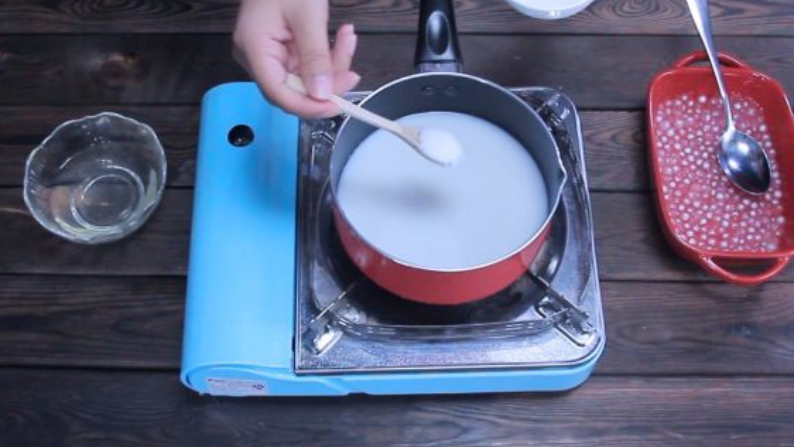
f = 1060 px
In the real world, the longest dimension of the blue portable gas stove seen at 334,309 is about 315 millimetres.
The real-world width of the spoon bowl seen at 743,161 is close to 38 millimetres.
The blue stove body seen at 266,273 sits 810 millimetres from the camera.
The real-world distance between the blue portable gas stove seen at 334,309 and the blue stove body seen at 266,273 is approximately 60 millimetres.
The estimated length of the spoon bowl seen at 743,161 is 62 millimetres.
